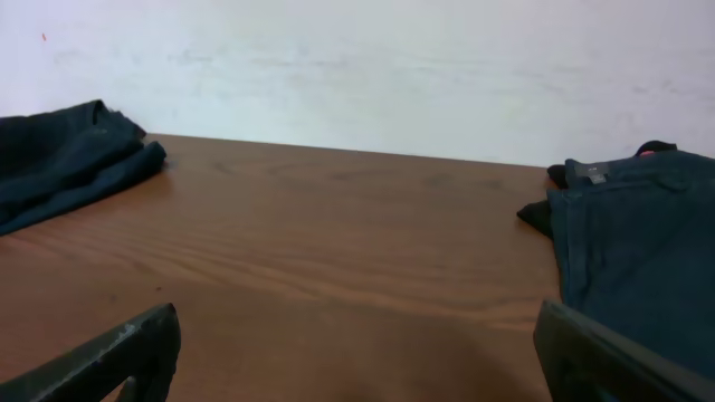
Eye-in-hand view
- I need to know which of pixel (94, 216) and pixel (530, 60) is farther from the camera.
- Pixel (530, 60).
- Report the depth value at the pale wall seen at (358, 67). Give it in centimeters.
- About 56.5 cm.
- Which is further into the scene, pixel (440, 256) or pixel (416, 99)?
- Pixel (416, 99).
- So is pixel (407, 66) further from the camera than 110 cm, would you say?
- No.
- Using depth, how far is pixel (440, 256) from pixel (325, 150)? Give it in centimeters.
- About 31.7 cm.
- Pixel (325, 150): less than 200 cm from camera?
- Yes.
- depth from camera for pixel (660, 116)
Give it in centimeters.
- About 52.1 cm.
- need distance pixel (416, 99) to the pale wall seen at (358, 67)
Give it in centimeters.
- About 10.4 cm.
